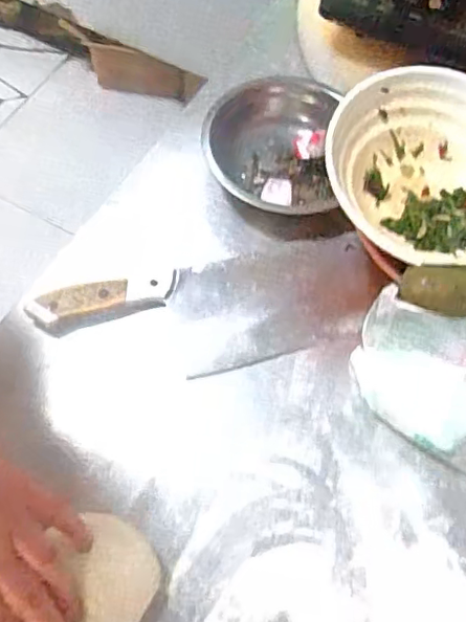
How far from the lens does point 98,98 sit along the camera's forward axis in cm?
167.7

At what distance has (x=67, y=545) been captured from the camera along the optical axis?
1.344 ft

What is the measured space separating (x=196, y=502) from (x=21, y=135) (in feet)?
4.628

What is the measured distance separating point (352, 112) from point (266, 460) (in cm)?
29.4

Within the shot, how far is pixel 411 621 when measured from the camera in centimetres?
45.0

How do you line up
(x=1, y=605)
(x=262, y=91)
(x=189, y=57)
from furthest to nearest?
1. (x=189, y=57)
2. (x=262, y=91)
3. (x=1, y=605)

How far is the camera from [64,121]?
5.380 feet

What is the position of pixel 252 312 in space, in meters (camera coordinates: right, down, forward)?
(0.017, 0.000, 0.534)

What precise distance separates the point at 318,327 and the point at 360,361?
0.149 feet

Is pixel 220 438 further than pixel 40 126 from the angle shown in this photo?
No

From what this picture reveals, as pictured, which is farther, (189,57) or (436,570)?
(189,57)

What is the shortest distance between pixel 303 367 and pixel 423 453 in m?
0.114

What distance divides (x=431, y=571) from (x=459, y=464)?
0.079 m

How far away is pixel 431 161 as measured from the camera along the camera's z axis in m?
0.537

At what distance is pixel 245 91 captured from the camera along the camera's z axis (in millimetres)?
620

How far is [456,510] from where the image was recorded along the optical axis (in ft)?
1.561

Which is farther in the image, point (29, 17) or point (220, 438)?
point (29, 17)

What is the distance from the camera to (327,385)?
1.693 feet

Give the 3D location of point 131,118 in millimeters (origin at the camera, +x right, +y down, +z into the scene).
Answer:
(-279, -529, 1638)

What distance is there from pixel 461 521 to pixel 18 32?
183.1cm

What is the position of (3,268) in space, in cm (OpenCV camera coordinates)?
(-57.5, -10.9, 153.1)

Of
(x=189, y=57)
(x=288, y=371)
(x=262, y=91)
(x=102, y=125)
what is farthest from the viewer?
(x=102, y=125)

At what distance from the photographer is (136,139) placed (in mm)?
1615
